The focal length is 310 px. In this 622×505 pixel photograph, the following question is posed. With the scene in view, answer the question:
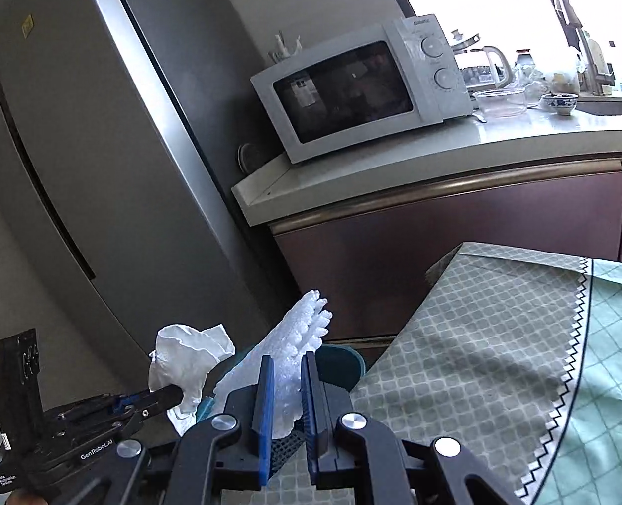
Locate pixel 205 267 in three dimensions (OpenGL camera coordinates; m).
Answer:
(-0.199, -0.025, -0.553)

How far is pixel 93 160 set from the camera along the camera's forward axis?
1.587ft

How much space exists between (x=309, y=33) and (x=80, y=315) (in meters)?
1.261

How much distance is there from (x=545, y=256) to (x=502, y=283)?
6.9 cm

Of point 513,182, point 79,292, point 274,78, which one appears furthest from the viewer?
point 79,292

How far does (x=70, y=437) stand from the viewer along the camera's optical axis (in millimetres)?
124

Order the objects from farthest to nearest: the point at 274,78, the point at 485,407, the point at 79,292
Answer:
the point at 79,292 > the point at 274,78 > the point at 485,407

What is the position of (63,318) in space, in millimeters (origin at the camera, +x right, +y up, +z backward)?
(-1010, -241, -927)

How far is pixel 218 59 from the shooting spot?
0.632 meters

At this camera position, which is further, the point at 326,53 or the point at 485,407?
the point at 326,53

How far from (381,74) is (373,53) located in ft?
0.158

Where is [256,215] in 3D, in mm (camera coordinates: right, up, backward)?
(-103, 70, -570)

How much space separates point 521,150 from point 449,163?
0.129 metres

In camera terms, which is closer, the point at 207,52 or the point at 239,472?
the point at 239,472

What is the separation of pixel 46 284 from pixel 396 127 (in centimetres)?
127.2

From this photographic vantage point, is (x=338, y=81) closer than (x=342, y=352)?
No

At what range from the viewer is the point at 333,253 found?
0.572 metres

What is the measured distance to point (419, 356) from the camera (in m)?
0.227

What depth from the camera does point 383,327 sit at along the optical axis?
63.2 centimetres

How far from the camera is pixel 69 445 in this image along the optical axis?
0.115m

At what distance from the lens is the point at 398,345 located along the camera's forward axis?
0.808 feet

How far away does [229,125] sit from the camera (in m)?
0.618

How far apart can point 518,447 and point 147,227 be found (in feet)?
2.077
